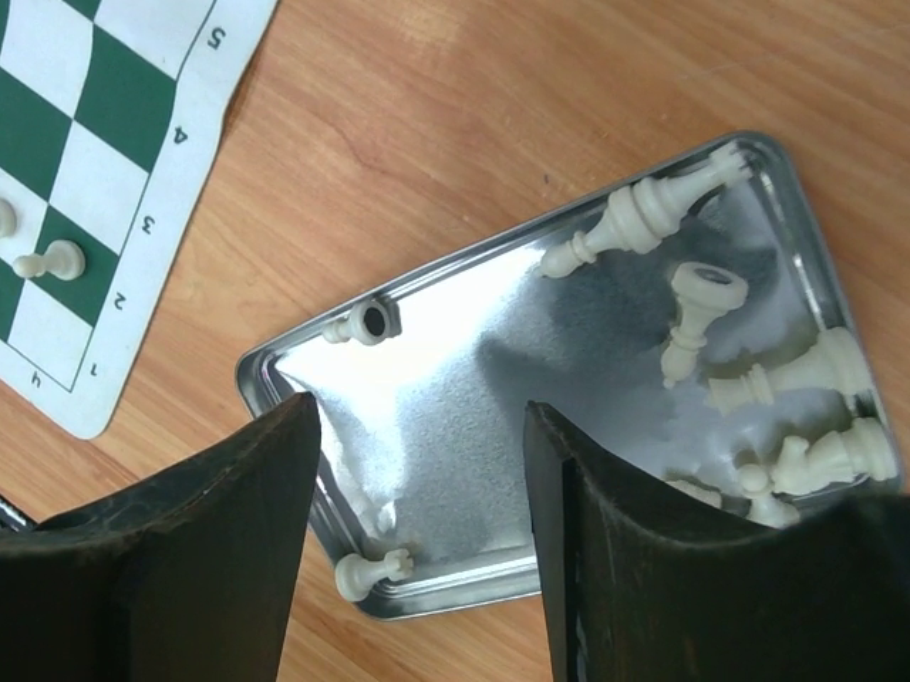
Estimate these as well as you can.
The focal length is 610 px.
Q1. Want to know: the board @ (x=61, y=93) or the shiny metal tray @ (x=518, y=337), nearer the gripper tips?
A1. shiny metal tray

Q2. Still short of the cream-white pawn @ (x=61, y=262) after the jaws advance 6 in straight ahead?
A2. No

Q3. Lateral offset, tool tip to the cream-white pawn @ (x=61, y=262)? In inches, please.
A3. left: 5.8

